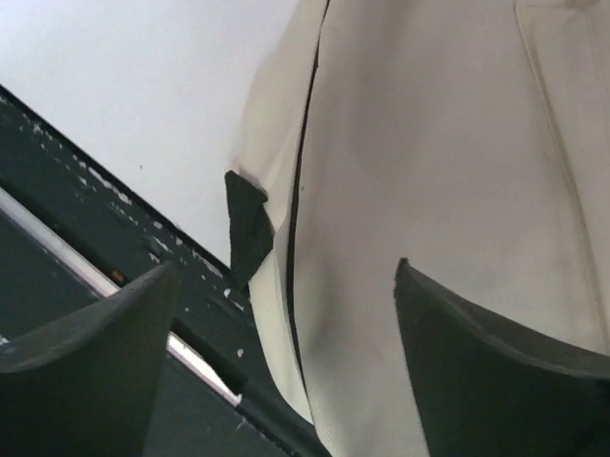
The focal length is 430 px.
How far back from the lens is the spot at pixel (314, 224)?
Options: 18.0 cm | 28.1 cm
28.1 cm
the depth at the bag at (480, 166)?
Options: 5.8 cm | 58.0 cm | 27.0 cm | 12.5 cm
27.0 cm
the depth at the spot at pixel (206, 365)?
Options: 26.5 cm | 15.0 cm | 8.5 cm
26.5 cm
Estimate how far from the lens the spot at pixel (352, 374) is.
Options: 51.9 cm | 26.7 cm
26.7 cm
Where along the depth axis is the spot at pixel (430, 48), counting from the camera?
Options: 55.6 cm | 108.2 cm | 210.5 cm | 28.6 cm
28.6 cm
